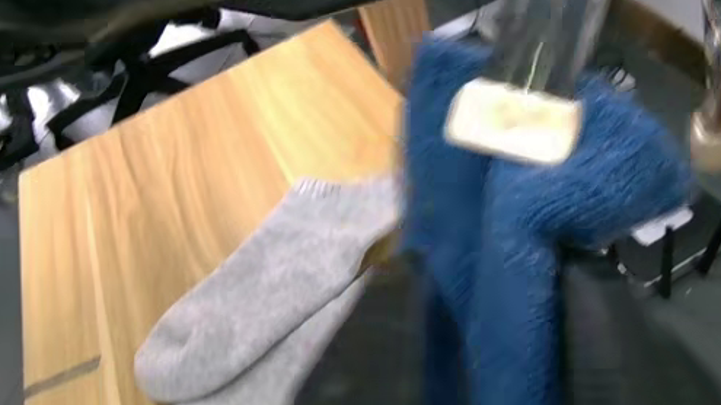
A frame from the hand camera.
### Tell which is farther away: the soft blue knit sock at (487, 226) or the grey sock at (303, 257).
grey sock

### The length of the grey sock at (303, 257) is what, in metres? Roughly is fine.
0.18

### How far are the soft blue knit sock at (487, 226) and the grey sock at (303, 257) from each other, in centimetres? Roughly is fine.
26

